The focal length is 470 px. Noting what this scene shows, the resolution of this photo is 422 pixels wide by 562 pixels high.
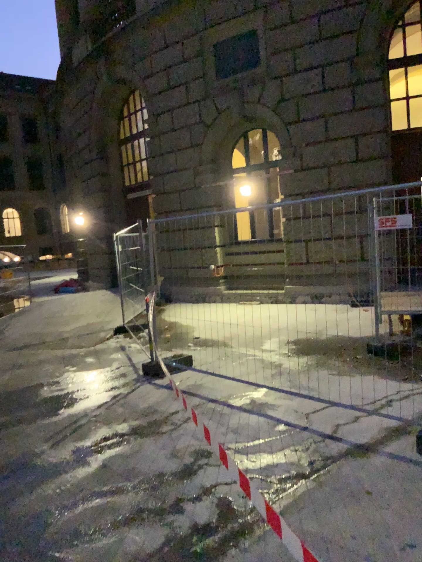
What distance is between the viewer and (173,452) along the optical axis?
12.0 ft

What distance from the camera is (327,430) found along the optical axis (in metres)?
3.86

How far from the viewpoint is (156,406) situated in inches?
184

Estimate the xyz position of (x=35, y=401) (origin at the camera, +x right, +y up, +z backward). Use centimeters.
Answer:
(-186, -135, -497)

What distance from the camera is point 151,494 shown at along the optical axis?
3.08 m

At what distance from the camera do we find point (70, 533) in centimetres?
270

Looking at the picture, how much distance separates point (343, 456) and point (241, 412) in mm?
1164

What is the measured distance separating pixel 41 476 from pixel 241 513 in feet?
5.03

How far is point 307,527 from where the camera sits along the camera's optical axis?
2.57m

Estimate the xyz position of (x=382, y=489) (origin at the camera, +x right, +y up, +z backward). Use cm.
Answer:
(108, -135, -293)

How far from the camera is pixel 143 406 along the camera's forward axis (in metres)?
4.68

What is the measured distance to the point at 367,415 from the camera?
4.14 metres

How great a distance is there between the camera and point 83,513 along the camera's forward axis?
2.89 metres

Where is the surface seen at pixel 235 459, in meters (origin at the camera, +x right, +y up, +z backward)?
(0.19, -1.37, -3.46)

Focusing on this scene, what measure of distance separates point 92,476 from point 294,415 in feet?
6.04
